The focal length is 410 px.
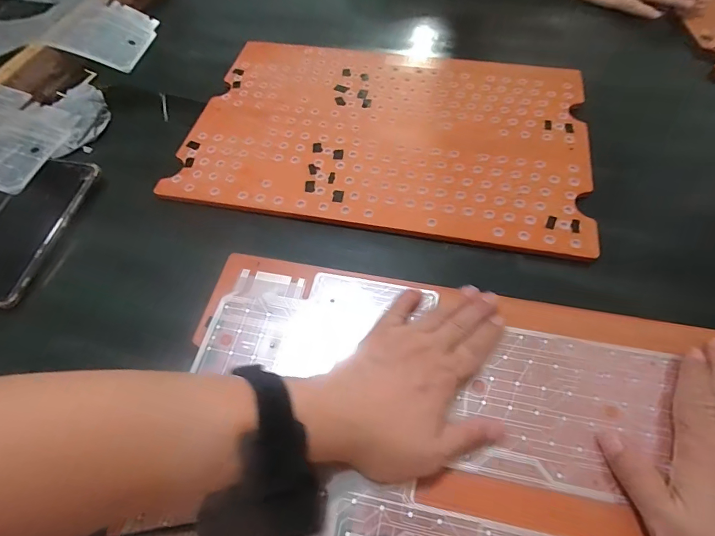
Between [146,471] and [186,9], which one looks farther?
[186,9]

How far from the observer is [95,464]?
0.655ft

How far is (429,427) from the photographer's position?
260 mm

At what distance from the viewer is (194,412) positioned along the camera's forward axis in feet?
0.713

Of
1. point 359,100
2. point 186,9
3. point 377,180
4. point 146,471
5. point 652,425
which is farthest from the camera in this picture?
point 186,9

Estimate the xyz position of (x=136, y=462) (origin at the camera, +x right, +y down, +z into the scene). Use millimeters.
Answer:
(-111, 98, 207)

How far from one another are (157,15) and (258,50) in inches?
8.52

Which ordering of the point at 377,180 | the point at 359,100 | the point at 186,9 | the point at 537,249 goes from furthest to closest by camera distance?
the point at 186,9, the point at 359,100, the point at 377,180, the point at 537,249

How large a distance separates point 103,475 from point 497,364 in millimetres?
258

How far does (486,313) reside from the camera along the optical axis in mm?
321

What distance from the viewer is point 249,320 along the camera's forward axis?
1.111 ft

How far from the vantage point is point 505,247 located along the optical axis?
36.8 centimetres

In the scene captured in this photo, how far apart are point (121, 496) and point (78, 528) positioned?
0.072 feet

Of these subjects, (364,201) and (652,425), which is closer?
(652,425)

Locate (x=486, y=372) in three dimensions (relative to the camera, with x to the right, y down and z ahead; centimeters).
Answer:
(9.9, 7.9, 30.8)

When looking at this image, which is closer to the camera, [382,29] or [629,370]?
[629,370]

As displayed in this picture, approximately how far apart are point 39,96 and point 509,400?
2.056 ft

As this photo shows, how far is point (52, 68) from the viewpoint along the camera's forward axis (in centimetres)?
53.3

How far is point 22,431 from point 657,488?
341mm

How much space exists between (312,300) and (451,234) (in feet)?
0.463

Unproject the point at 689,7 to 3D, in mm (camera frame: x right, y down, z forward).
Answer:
(429, -336, 513)

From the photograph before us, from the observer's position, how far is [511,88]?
18.67 inches

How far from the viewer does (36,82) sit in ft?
1.692
